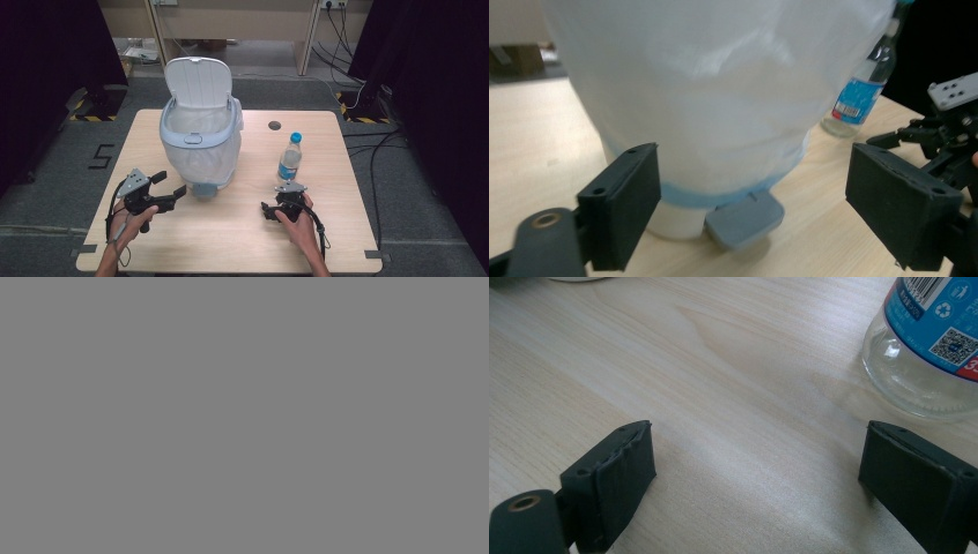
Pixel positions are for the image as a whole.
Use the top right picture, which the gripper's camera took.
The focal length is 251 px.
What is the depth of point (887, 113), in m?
0.499
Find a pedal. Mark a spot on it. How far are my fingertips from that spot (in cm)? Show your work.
Where the fingertips would meet: pixel (755, 155), depth ≈ 11.4 cm
Pedal: pixel (744, 218), depth ≈ 21.4 cm
Forward = object depth − fingertip depth = 21.4 − 11.4 = 10.0 cm
Right of the fingertips ≈ 0.0 cm
Down from the fingertips ≈ 6.1 cm
Distance = √(forward² + right² + down²) = √(10.0² + 0.0² + 6.1²) = 11.7 cm
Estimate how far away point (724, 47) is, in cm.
10.5
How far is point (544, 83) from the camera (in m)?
0.386
